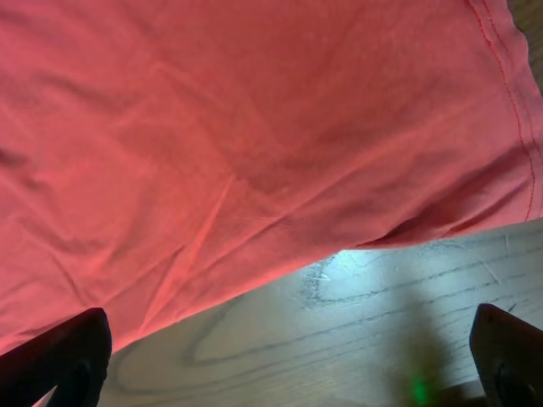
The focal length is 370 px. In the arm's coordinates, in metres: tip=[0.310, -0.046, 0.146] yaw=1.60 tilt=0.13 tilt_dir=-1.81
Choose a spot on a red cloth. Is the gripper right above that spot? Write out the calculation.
Red cloth: at (183, 143)
Spot straight below the gripper: (318, 163)
Offset right in the picture ≈ -0.091 m
Offset up in the picture ≈ 0.010 m
Picture right, in the arm's axes = (cos(yaw), sin(yaw)) = (cos(1.60), sin(1.60)) = (-0.029, 1.000)
Picture up, in the arm's axes = (-sin(yaw), cos(yaw)) = (-1.000, -0.029)
Move = offset right * picture right + offset up * picture up = -0.091 * (-0.029, 1.000) + 0.010 * (-1.000, -0.029) = (-0.007, -0.091) m
Target = tip + move = (0.310, -0.046) + (-0.007, -0.091) = (0.303, -0.137) m
Length of the move = sqrt((-0.007)^2 + (-0.091)^2) = 0.091 m
Lined up (within 0.02 m)? 0.091 >= 0.02, so no
